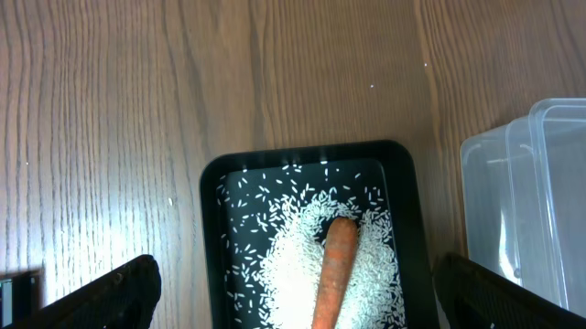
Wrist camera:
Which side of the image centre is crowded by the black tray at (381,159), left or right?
right
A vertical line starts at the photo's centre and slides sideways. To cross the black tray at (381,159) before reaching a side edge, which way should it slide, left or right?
right
